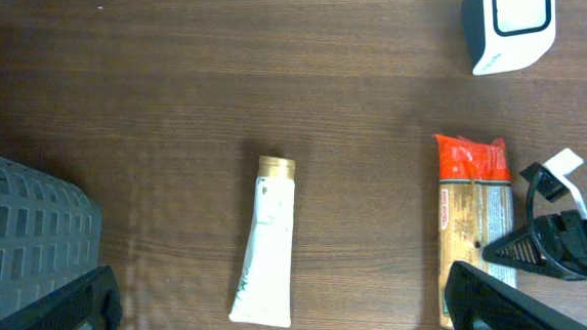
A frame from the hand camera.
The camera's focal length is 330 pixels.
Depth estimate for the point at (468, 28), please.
It's 47.9 centimeters away.

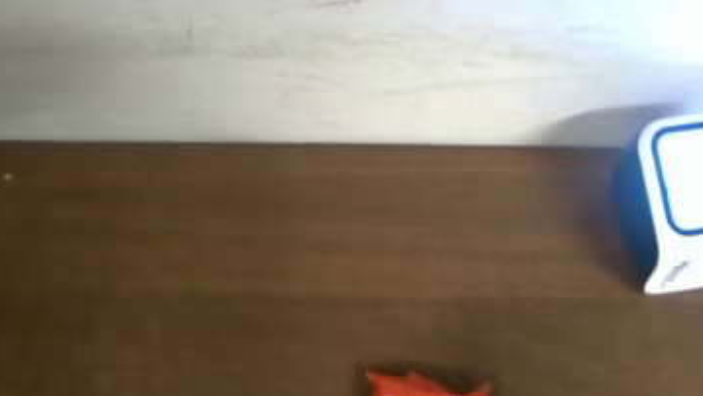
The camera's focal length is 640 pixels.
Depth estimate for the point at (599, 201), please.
It's 58.8 centimeters away.

